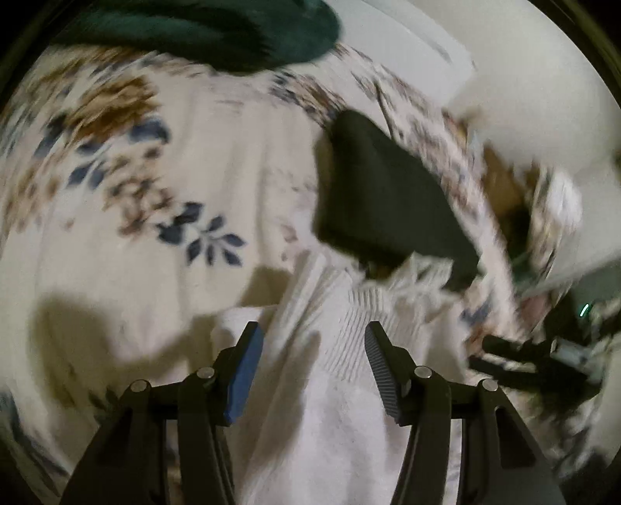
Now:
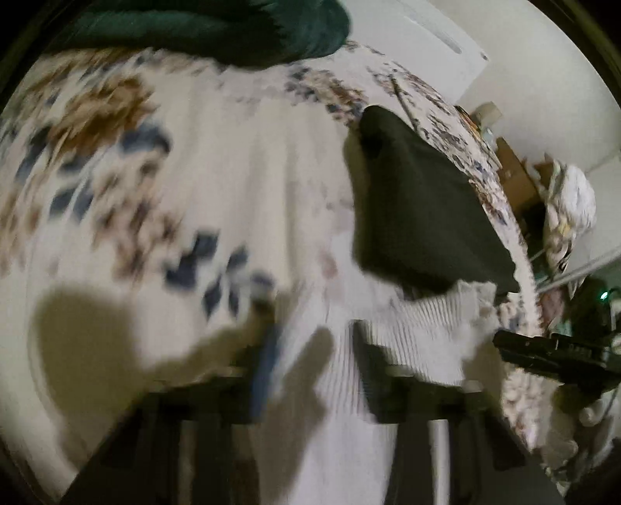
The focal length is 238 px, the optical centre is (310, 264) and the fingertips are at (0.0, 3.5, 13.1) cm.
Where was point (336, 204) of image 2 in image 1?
[301, 188]
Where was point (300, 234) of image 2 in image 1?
[268, 208]
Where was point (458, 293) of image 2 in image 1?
[411, 265]
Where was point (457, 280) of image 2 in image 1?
[411, 253]
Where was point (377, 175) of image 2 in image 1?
[339, 166]
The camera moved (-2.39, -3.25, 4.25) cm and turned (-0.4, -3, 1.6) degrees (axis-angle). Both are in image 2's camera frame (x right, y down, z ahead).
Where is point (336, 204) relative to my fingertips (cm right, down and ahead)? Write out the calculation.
Same point in image 1: (301, 188)
Lens distortion: small
Without the rotation = (301, 188) rotated by (0.4, 3, -1.6) degrees = (311, 186)
Shift in x = 311 - 336 = -25 px
Pixels from centre = 311 - 310 = 1 px
Depth = (focal length * move right - pixels from centre * move ahead) / shift = (238 * (-2.39) - 1 * 4.25) / (-25) = (-568.82 - 4.25) / (-25) = -573.07 / (-25) = 22.9 cm
Right of the camera = (x - centre x) * depth / focal length = (336 - 310) * 22.9 / 238 = 2.5 cm
Down from the camera = (y - centre y) * depth / focal length = (204 - 264) * 22.9 / 238 = -5.8 cm
From the fingertips = (right, down, depth) - fingertips = (2.5, -5.8, 22.9) - (0.0, 3.5, 13.1) = (2.5, -9.3, 9.8) cm
If I closed now, would that point be between the fingertips? no
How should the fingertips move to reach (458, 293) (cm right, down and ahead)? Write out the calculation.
Same point in image 1: (411, 265)
Lens distortion: too large to triangulate
Depth by eye: about 19.8 cm
Right of the camera: about 14.3 cm
Down from the camera: about 2.9 cm
From the fingertips = (right, down, depth) - fingertips = (14.3, 2.9, 19.8) - (0.0, 3.5, 13.1) = (14.3, -0.6, 6.7) cm
If I closed now, would that point be between the fingertips? no
